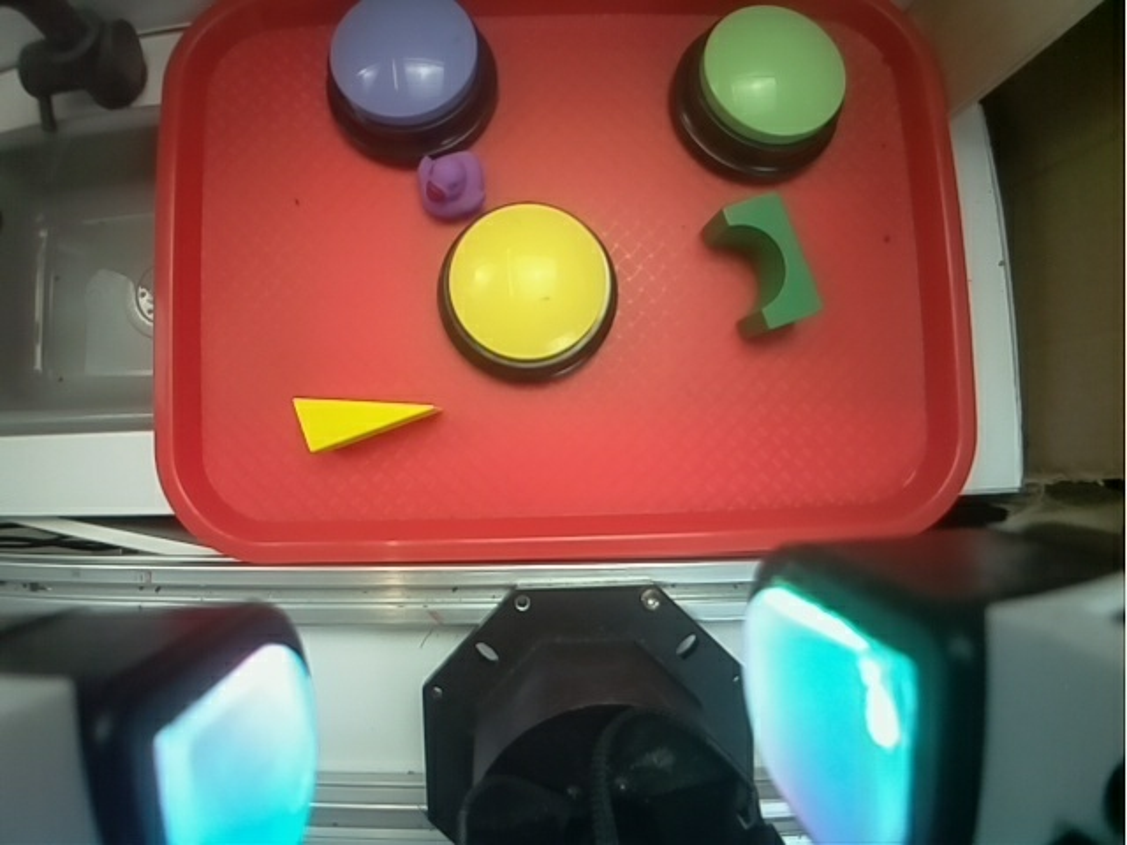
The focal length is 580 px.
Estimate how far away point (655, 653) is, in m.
0.26
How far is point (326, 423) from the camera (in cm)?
26.4
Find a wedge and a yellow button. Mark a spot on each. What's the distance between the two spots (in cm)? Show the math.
Wedge: at (360, 423), depth ≈ 26.4 cm
Yellow button: at (529, 286), depth ≈ 25.9 cm
Difference in the image plane ≈ 9.8 cm
Depth difference = 26.4 − 25.9 = 0.5 cm
Distance = √(difference in the image plane² + depth difference²) = √(9.8² + 0.5²) = 9.8 cm
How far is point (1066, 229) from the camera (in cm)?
27.1
